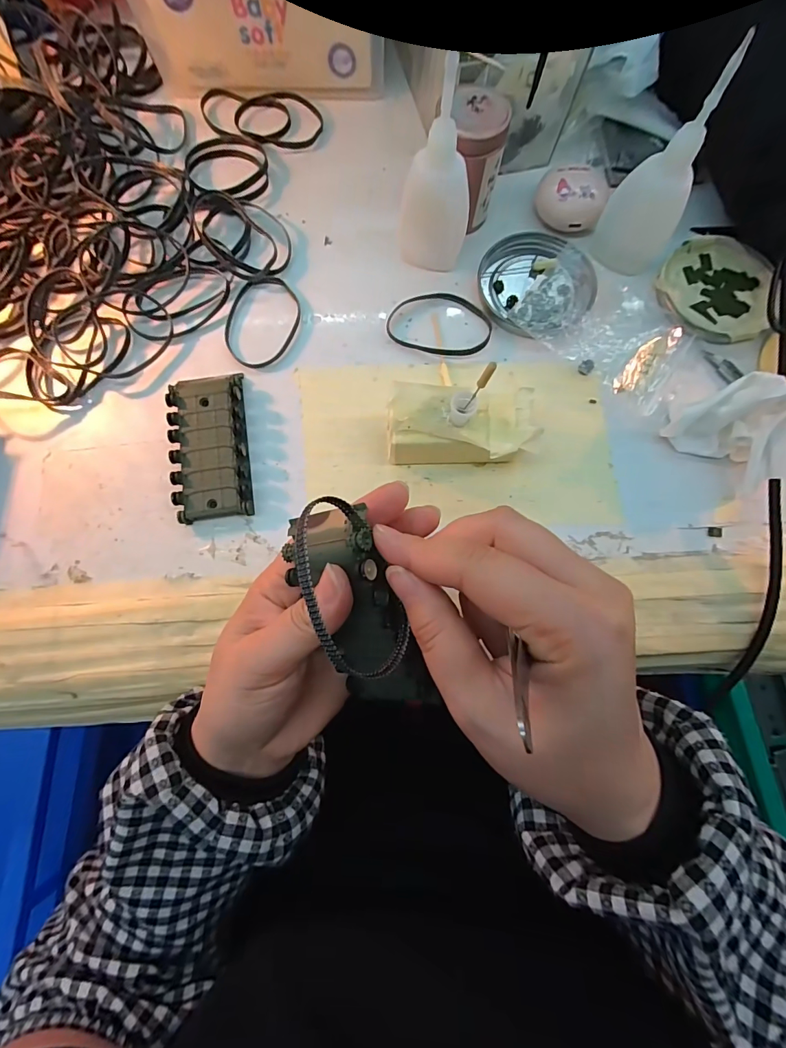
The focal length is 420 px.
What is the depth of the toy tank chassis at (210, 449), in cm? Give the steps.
Endpoints: (201, 379), (214, 518)
Real span: about 8.6 cm
Apparent span = sqrt((214 - 201)^2 + (518 - 379)^2) = 140 px
Depth = focal length * real span / apparent span = 420 * 8.6 / 140 = 25.8 cm
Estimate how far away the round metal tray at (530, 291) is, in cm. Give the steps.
Endpoints: (477, 285), (597, 285)
Real span: about 8.2 cm
Apparent span = 597 - 477 = 120 px
Depth = focal length * real span / apparent span = 420 * 8.2 / 120 = 28.7 cm
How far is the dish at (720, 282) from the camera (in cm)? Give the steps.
Endpoints: (655, 287), (769, 287)
Real span: about 8.0 cm
Apparent span = 769 - 655 = 114 px
Depth = focal length * real span / apparent span = 420 * 8.0 / 114 = 29.5 cm
